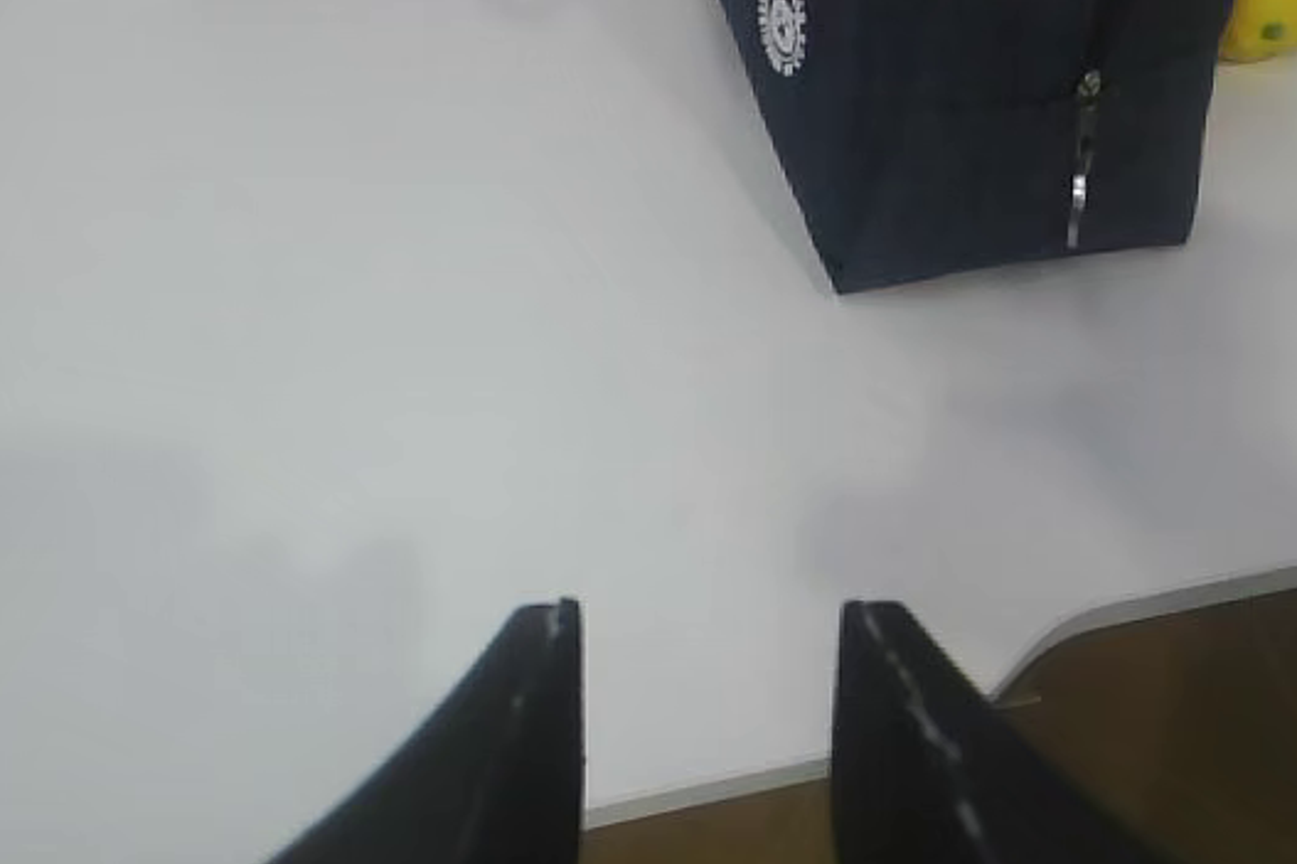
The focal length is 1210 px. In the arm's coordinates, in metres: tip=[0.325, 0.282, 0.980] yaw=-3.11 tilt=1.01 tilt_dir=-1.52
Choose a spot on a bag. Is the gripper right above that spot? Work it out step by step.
Bag: pixel (983, 20)
Where the gripper would land: below the image
Error right in the image ≈ 0.071 m
Error up in the image ≈ 0.224 m
Image right, in the arm's axes = (cos(yaw), sin(yaw)) = (cos(-3.11), sin(-3.11)) = (-1.000, -0.032)
Image up, in the arm's axes = (-sin(yaw), cos(yaw)) = (0.032, -1.000)
Move = error right × image right + error up × image up = 0.071 × (-1.000, -0.032) + 0.224 × (0.032, -1.000) = (-0.064, -0.226) m
New position = tip + move = (0.325, 0.282) + (-0.064, -0.226) = (0.261, 0.056) m
Distance to move = √((-0.064)² + (-0.226)²) = 0.235 m
Lined up (within 0.02 m)? 0.235 ≥ 0.02, so no
